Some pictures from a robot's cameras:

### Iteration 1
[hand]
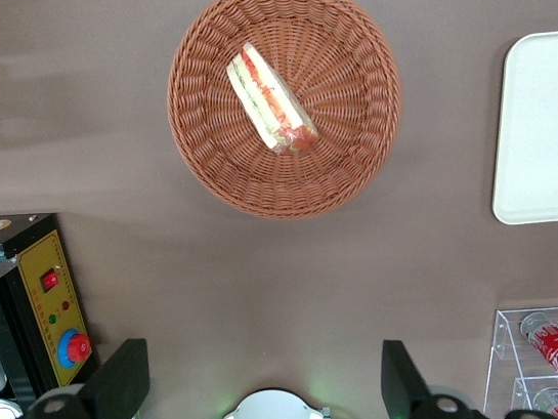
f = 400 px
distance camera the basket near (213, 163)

approx. 55.3 centimetres

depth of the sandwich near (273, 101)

approx. 45.3 centimetres

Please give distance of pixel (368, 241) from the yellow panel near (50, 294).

approx. 48.5 centimetres

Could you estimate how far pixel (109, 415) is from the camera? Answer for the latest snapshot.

approx. 11.9 centimetres

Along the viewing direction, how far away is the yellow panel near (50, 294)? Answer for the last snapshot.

approx. 59.9 centimetres


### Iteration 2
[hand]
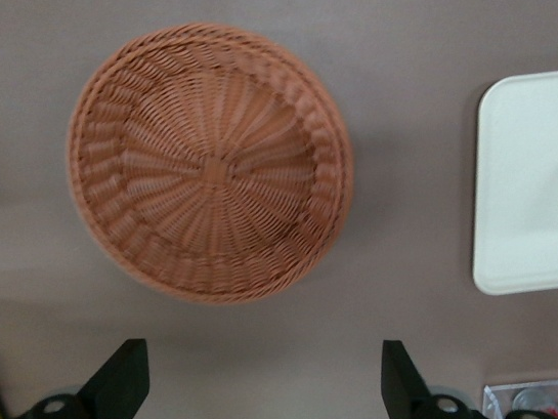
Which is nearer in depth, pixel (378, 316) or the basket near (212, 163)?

the basket near (212, 163)

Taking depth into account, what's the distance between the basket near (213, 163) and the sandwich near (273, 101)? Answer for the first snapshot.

approx. 14.3 centimetres

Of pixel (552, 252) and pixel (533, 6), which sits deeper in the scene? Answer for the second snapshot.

pixel (552, 252)

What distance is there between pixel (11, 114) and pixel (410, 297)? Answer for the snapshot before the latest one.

approx. 66.0 centimetres

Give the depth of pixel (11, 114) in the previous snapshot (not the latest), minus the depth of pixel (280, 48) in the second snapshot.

21.1 centimetres

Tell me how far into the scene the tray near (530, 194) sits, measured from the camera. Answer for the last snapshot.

approx. 45.9 centimetres

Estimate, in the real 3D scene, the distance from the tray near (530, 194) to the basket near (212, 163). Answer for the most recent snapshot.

approx. 37.7 centimetres

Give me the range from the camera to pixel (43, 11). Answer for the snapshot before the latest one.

approx. 53.1 centimetres

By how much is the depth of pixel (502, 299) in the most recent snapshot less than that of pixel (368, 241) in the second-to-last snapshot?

10.8 centimetres

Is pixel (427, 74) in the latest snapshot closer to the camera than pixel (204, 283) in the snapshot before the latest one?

yes

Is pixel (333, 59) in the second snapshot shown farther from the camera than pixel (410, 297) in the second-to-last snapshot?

no

